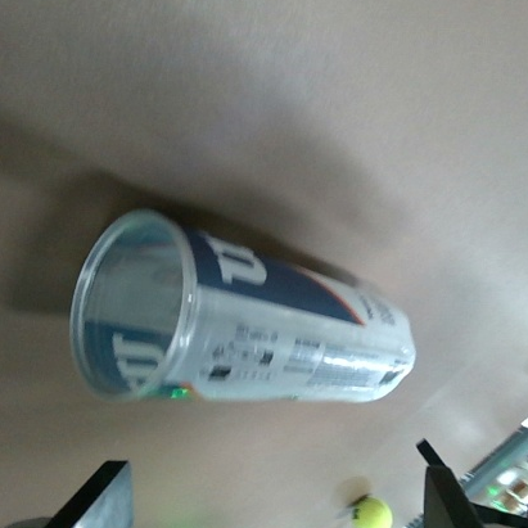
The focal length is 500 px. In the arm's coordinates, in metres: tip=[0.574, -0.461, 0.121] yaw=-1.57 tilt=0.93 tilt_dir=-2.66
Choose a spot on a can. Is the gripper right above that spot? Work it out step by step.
Can: at (181, 312)
Spot straight below the gripper: (206, 373)
Offset right in the image ≈ 0.000 m
Offset up in the image ≈ 0.028 m
Image right, in the arm's axes = (cos(yaw), sin(yaw)) = (cos(-1.57), sin(-1.57)) = (0.001, -1.000)
Image up, in the arm's axes = (-sin(yaw), cos(yaw)) = (1.000, 0.001)
Move = offset right · image right + offset up · image up = 0.000 · (0.001, -1.000) + 0.028 · (1.000, 0.001) = (0.028, 0.000) m
Target = tip + move = (0.574, -0.461) + (0.028, 0.000) = (0.602, -0.461) m
Distance to move = √(0.028² + 0.000²) = 0.028 m
Lined up (within 0.02 m)? 0.028 ≥ 0.02, so no
